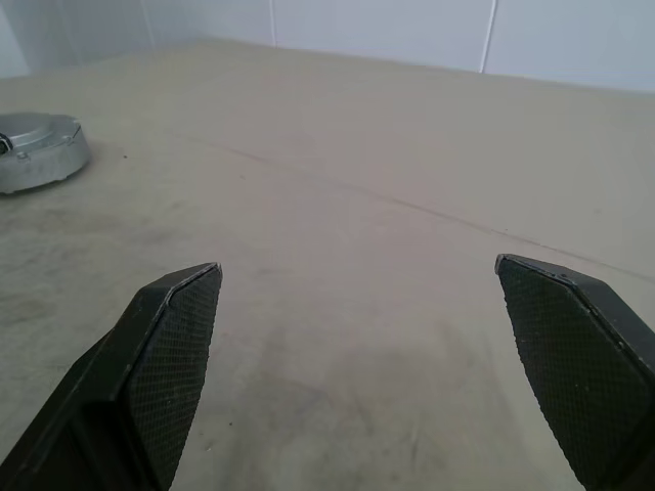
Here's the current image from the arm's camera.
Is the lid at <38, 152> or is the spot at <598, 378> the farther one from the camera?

The lid at <38, 152>

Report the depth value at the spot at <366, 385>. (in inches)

6.6 inches

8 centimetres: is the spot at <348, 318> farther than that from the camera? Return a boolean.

True

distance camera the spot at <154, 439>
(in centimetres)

6.5 centimetres

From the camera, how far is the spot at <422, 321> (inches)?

7.6 inches

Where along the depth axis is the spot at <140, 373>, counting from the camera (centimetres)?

6.1 centimetres

